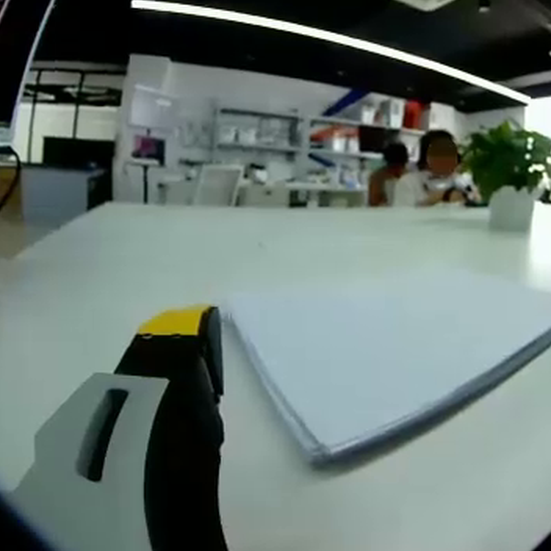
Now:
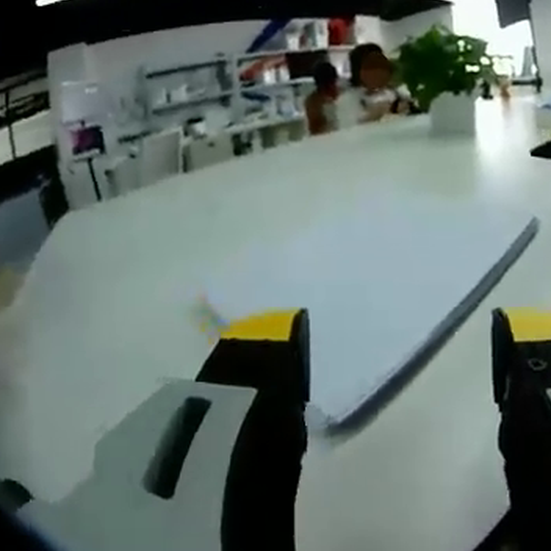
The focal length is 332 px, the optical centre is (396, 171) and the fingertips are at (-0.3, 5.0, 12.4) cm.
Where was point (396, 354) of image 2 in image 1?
[404, 410]
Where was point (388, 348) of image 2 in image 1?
[402, 400]
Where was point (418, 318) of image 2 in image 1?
[440, 379]
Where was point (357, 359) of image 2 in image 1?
[367, 402]
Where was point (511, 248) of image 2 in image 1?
[549, 330]
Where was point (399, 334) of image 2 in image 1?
[412, 392]
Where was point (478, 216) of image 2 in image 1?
[521, 298]
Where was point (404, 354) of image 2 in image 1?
[411, 410]
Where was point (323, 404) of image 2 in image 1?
[318, 434]
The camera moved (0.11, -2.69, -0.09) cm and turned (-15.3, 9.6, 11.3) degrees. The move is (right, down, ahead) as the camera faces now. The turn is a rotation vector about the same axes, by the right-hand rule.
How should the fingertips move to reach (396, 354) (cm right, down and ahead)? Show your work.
Match in image 1: (404, 410)
Lens distortion: too large to triangulate
Estimated depth ≈ 18.0 cm
Right of the camera ≈ 0.0 cm
Down from the camera ≈ 11.1 cm
From the fingertips = (right, down, depth) - fingertips = (0.0, 11.1, 18.0) - (-0.3, 5.0, 12.4) = (0.3, 6.1, 5.6) cm
Would closing now pinch that exact spot? no
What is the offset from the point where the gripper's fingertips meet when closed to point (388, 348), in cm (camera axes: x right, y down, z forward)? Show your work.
Match in image 1: (402, 400)
Lens distortion: too large to triangulate
Estimated depth ≈ 18.8 cm
Right of the camera ≈ -0.5 cm
Down from the camera ≈ 11.1 cm
From the fingertips = (right, down, depth) - fingertips = (-0.5, 11.1, 18.8) - (-0.3, 5.0, 12.4) = (-0.2, 6.1, 6.4) cm
Would closing now pinch that exact spot? no
